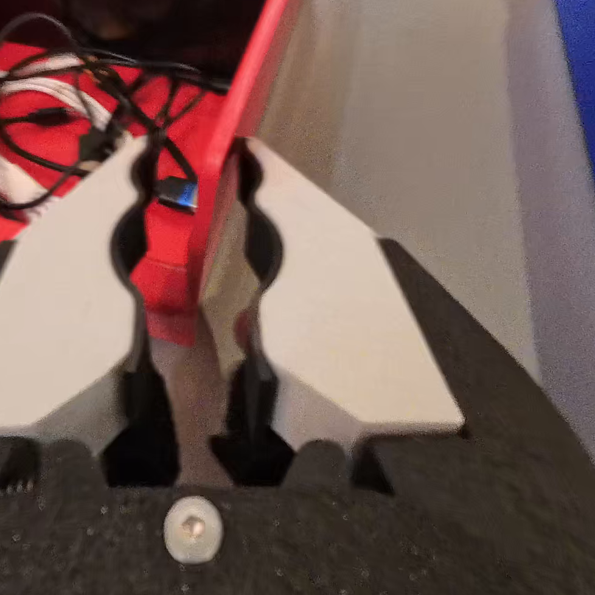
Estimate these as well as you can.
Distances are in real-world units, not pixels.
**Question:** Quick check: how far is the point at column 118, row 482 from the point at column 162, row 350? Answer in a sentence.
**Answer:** The straight-line distance between the point at column 118, row 482 and the point at column 162, row 350 is 0.045 metres.

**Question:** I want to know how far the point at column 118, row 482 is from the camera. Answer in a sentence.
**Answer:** In camera coordinates, the point at column 118, row 482 has a depth of 0.163 metres.

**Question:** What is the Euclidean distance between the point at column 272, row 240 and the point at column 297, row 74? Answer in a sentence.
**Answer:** Measured in 3D, the distance from the point at column 272, row 240 to the point at column 297, row 74 is 0.196 metres.

